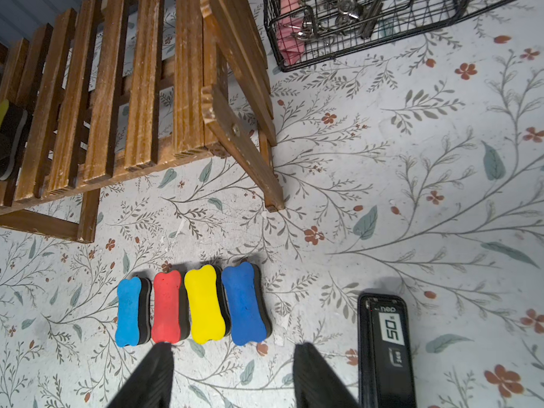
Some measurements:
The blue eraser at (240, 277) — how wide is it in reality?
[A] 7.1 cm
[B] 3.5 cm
B
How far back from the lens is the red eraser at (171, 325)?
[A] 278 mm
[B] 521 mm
A
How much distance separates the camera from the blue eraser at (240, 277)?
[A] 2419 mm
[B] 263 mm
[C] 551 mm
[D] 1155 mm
B
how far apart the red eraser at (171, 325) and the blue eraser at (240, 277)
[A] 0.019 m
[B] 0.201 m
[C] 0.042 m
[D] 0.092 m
D
